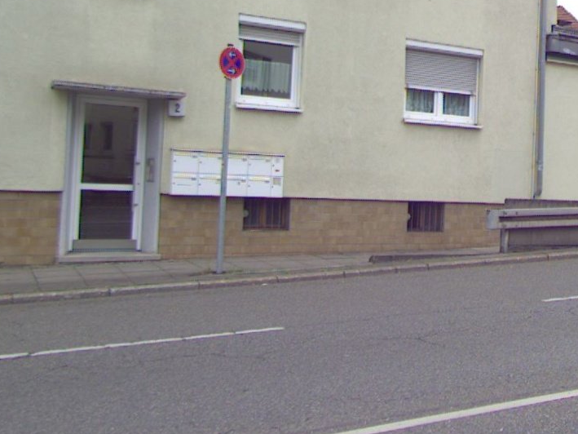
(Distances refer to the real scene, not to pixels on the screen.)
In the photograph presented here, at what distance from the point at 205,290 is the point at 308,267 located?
68.4 inches

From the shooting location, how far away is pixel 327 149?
13.5m

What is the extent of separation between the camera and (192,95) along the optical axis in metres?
12.7

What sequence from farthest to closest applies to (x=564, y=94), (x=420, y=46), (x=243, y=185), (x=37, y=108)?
(x=564, y=94) > (x=420, y=46) > (x=243, y=185) > (x=37, y=108)

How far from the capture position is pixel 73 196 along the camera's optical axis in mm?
14449

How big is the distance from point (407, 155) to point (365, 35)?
83.8 inches

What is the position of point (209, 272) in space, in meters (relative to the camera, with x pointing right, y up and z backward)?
(-0.96, -0.68, -10.75)

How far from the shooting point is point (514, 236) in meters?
12.8

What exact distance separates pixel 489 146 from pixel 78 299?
26.5ft

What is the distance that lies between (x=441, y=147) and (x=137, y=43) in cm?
536

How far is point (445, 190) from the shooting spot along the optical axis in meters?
14.3

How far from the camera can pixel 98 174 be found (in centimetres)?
1503

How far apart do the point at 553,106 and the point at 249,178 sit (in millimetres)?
6326

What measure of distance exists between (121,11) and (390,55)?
4.37 m

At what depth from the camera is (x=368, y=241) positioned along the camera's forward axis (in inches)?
548

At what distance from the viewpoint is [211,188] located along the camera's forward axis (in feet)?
41.8

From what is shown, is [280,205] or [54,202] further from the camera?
[280,205]

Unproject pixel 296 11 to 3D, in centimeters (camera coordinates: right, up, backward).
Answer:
(12, 319, -1312)

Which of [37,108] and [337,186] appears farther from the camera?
[337,186]

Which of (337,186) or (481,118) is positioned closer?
(337,186)

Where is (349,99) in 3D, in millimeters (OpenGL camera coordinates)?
(1005, 1904, -13558)

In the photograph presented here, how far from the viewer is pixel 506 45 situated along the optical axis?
47.9ft

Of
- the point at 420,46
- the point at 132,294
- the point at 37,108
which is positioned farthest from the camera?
the point at 420,46
